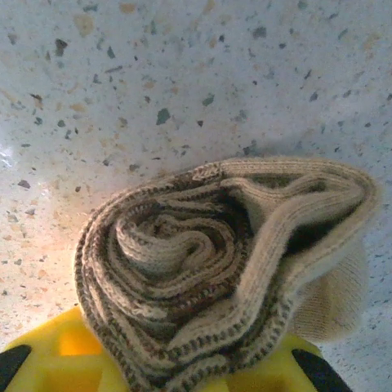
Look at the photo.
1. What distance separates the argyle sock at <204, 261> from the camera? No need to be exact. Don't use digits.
eight centimetres
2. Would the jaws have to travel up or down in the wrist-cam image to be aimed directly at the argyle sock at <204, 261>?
up
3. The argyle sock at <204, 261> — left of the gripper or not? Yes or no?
no
